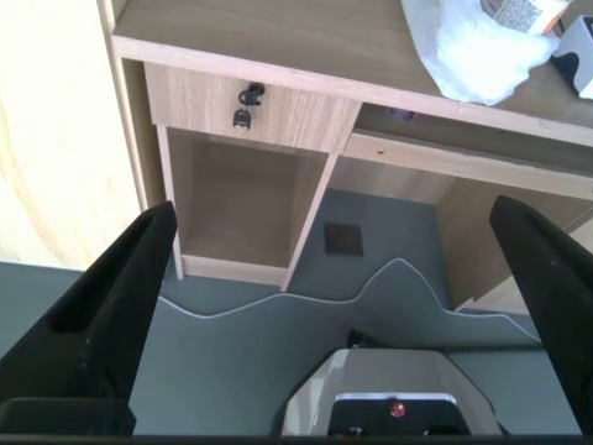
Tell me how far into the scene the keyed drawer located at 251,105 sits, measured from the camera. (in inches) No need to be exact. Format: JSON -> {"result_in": 23}
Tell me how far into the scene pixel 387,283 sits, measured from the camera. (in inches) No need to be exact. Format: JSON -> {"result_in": 46}
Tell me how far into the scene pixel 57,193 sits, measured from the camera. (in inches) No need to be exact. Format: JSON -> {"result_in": 28}
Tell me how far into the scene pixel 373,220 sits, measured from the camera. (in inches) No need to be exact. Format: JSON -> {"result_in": 51}
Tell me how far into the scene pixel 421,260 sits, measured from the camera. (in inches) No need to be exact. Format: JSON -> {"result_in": 49}
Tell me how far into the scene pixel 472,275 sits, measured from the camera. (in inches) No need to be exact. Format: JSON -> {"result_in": 43}
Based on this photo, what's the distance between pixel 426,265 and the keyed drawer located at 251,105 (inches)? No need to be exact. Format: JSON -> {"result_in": 34}
